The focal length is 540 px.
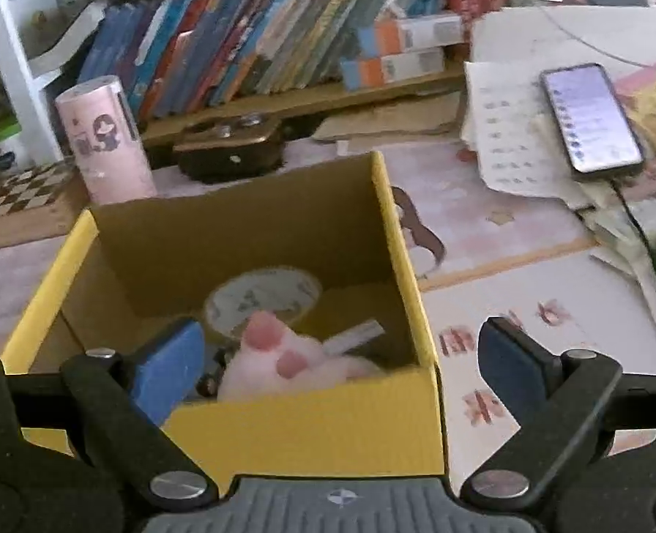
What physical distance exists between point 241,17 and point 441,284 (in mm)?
512

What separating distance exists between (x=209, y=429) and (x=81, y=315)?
0.636ft

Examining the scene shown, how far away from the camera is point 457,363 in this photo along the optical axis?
369mm

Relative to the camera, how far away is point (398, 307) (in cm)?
42.0

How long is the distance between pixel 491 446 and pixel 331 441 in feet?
0.398

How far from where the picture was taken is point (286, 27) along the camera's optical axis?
0.732 metres

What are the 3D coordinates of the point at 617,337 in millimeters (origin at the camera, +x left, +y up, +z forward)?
(-204, -56, 349)

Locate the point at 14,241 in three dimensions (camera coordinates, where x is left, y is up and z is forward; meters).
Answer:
(0.413, 0.022, 0.638)

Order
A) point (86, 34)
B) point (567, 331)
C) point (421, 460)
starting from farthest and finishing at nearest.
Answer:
point (86, 34) → point (567, 331) → point (421, 460)

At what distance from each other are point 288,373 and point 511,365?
205 mm

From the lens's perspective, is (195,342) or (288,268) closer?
(195,342)

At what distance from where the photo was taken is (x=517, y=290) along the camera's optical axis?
0.413 meters

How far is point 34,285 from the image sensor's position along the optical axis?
0.558 m

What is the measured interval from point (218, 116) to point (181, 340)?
701mm

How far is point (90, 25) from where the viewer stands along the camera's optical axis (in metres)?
0.672

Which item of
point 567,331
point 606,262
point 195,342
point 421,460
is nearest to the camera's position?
point 195,342

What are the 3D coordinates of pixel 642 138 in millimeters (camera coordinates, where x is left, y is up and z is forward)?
(-312, 118, 467)

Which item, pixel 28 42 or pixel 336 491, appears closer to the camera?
pixel 336 491

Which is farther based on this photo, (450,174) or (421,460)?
(450,174)

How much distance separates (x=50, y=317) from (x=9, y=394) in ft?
0.950

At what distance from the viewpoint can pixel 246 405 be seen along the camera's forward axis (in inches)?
8.86

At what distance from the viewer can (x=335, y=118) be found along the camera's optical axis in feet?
2.425

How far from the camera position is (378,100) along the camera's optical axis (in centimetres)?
75.3
